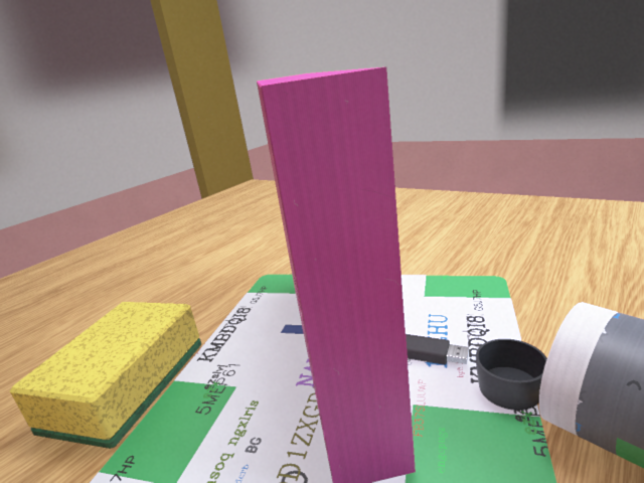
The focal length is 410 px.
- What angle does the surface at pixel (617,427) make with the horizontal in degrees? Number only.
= 87
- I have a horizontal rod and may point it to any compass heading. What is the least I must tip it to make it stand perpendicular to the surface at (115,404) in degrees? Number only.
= 0
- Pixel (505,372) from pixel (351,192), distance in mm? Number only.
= 169
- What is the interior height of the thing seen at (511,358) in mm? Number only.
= 18
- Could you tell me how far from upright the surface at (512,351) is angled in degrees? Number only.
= 5
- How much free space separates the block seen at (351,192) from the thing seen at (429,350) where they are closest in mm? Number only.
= 13
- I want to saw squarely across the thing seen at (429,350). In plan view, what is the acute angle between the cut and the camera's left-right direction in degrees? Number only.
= 62
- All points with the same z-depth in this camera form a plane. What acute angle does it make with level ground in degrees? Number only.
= 67
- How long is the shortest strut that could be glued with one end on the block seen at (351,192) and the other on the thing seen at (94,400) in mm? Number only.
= 77
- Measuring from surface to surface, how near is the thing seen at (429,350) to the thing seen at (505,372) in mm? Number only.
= 10
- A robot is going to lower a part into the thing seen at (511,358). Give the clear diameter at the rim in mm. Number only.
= 34
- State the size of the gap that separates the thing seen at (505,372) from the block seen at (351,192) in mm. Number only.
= 51
